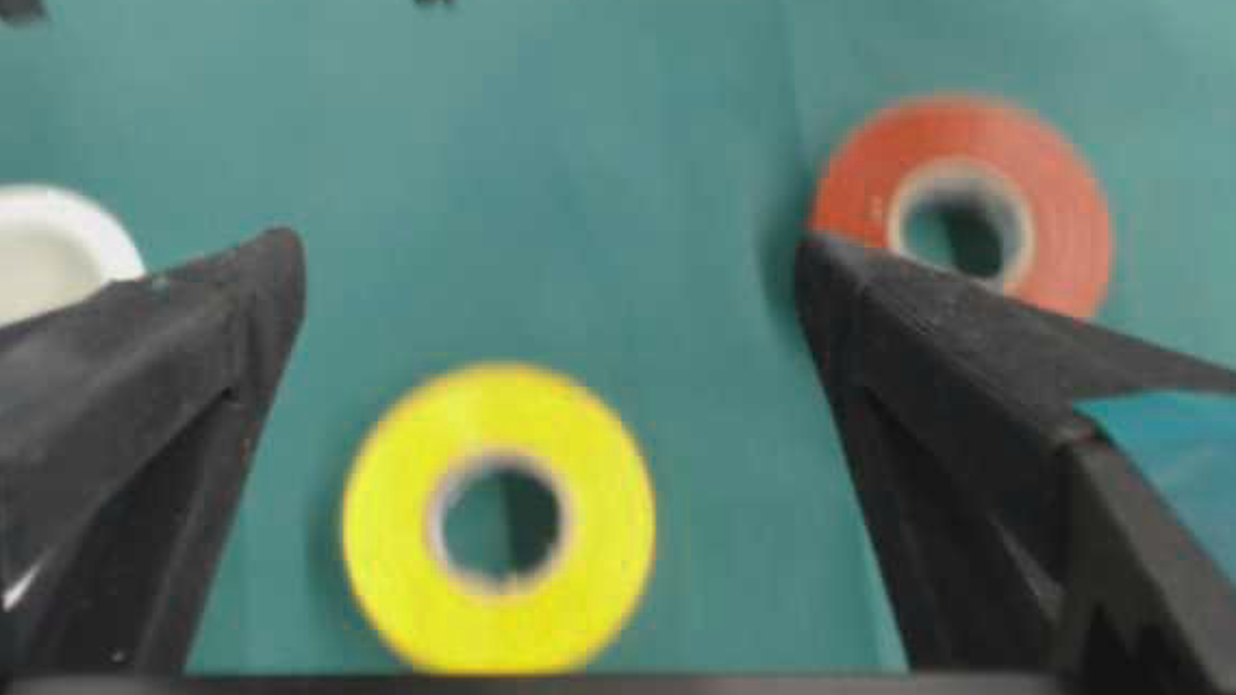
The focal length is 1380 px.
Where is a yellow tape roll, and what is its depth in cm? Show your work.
Position in the image: (481, 418)
Endpoints: (344, 517), (652, 517)
Apparent span = 652 − 344 = 308 px
True span ≈ 7.5 cm
Depth = focal length × true span ÷ apparent span = 1380 × 7.5 ÷ 308 = 33.6 cm
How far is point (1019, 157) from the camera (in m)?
0.357
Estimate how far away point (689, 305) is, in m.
0.369
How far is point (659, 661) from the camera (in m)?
0.341
